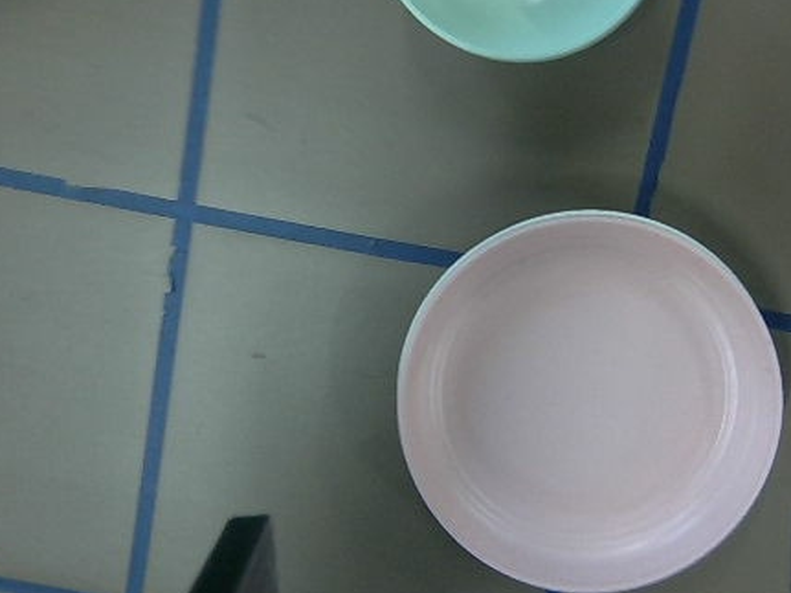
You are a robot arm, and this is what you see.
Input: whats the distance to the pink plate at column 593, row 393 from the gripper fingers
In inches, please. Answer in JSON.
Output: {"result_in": 12.8}
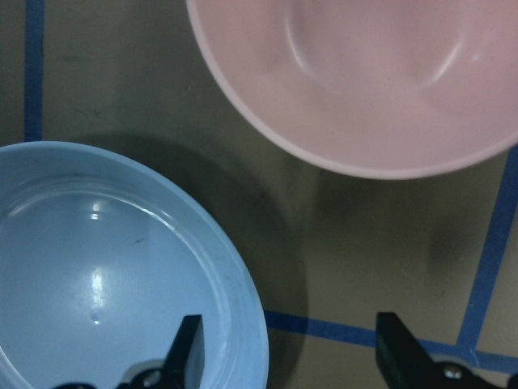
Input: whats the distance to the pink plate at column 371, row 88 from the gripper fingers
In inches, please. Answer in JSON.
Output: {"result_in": 4.4}
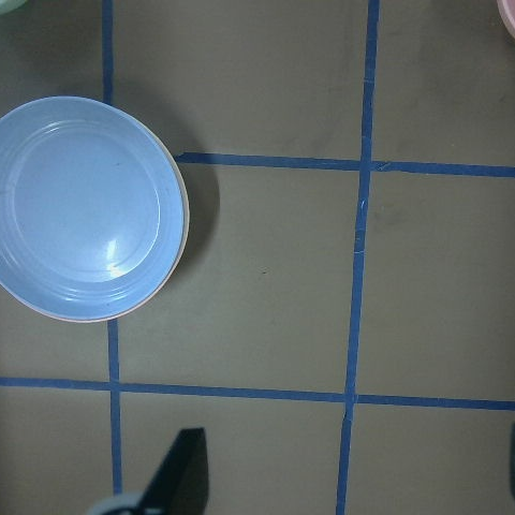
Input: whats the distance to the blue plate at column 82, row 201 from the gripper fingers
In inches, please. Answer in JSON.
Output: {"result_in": 16.4}
